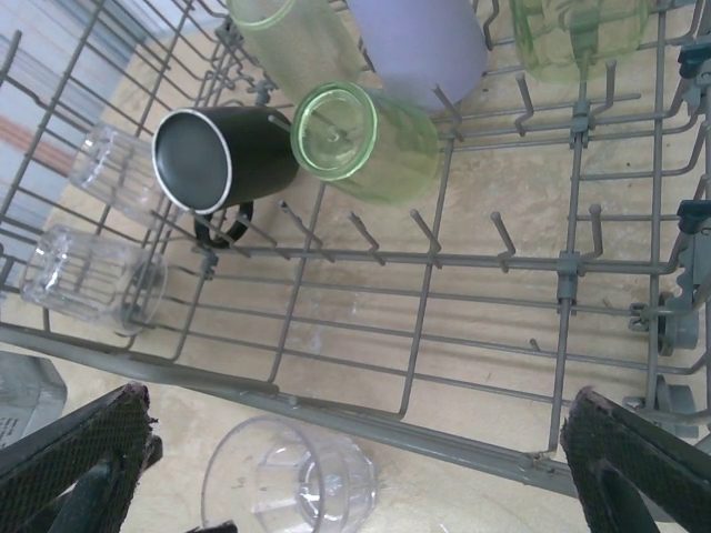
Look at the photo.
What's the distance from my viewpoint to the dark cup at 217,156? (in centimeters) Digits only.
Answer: 32.1
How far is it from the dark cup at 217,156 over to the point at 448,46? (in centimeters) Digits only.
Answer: 17.6
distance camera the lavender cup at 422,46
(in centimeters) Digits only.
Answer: 25.4
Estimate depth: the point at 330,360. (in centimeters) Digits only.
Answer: 35.3
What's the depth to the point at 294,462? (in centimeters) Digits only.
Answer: 33.1
